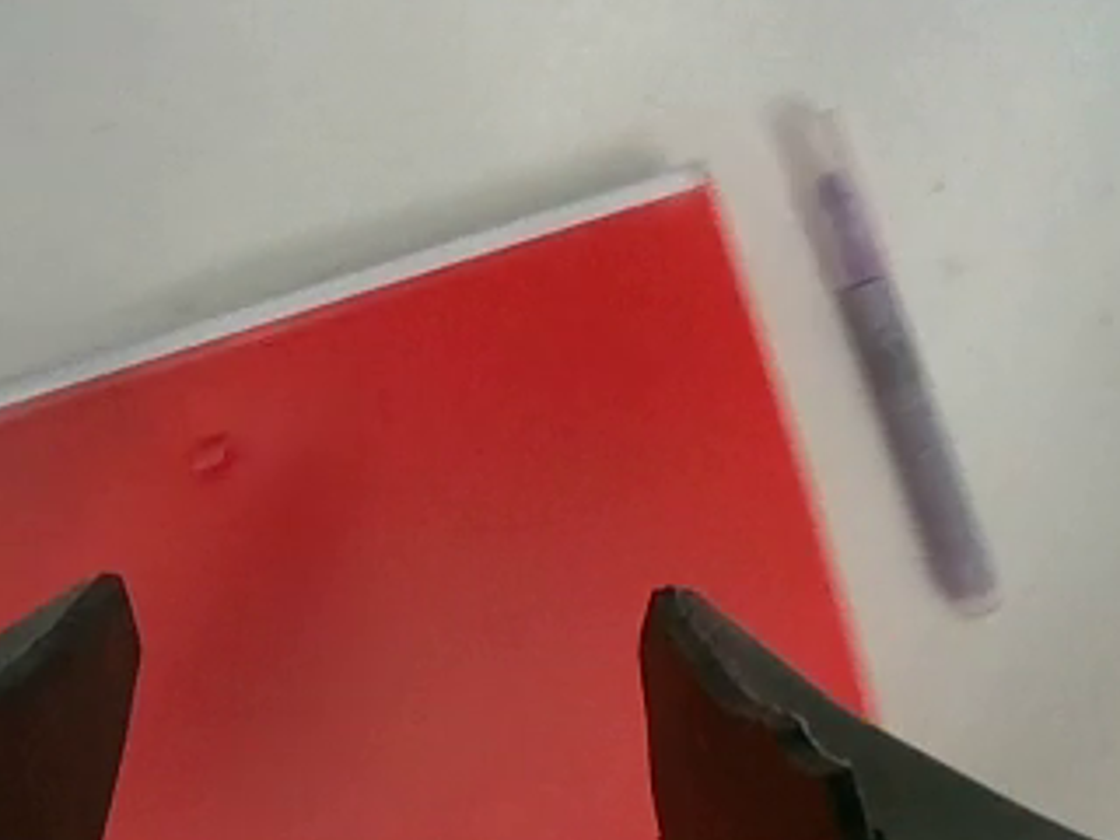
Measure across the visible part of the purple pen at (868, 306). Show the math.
Physical size ≈ 12.3 cm
Edge pixels: (799, 109), (976, 610)
Size in pixels = √((976 - 799)² + (610 - 109)²) = 531 px
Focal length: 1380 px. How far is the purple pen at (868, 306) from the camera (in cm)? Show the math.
Distance = focal length · physical size / size in pixels = 1380 · 12.3 / 531 = 32.0 cm
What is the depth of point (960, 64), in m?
0.322
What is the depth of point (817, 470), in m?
0.309
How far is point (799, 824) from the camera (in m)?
0.086
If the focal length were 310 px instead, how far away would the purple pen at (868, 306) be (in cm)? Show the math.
Distance = focal length · physical size / size in pixels = 310 · 12.3 / 531 = 7.2 cm
